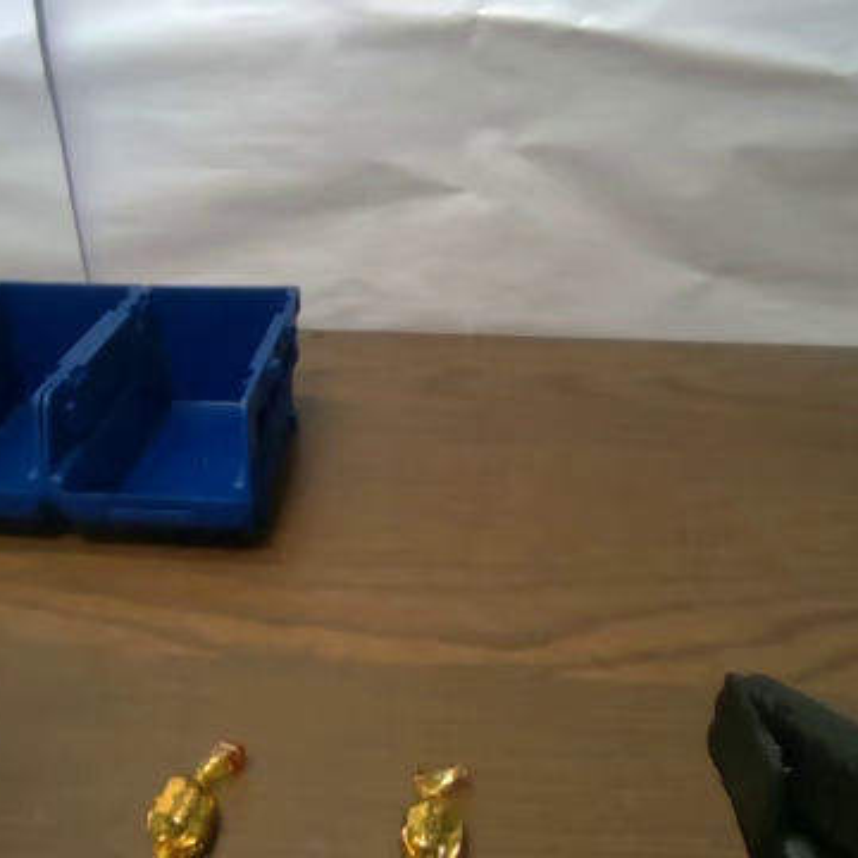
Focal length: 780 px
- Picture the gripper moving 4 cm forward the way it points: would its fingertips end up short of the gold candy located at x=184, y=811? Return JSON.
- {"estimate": true}
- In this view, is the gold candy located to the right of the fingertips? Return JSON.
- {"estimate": false}
